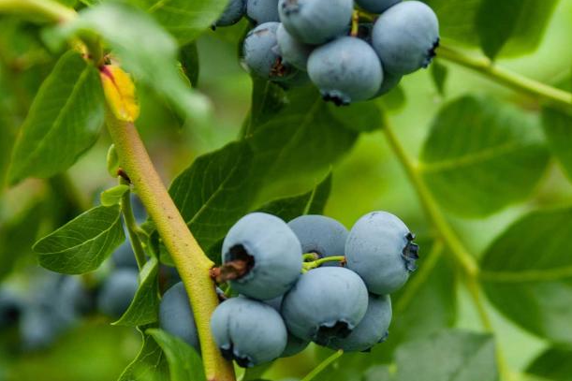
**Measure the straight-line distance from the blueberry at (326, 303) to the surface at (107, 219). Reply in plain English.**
The distance is about 2.3 inches.

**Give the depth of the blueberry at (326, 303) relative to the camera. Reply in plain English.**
Somewhere near 11.8 inches.

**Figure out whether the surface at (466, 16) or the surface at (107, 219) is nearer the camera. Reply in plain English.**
The closer one is the surface at (107, 219).

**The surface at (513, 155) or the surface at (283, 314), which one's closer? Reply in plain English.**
The surface at (283, 314) is closer to the camera.

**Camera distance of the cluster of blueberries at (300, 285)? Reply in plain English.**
11.9 inches.

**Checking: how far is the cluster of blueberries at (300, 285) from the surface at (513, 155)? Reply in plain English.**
Around 6.4 inches.

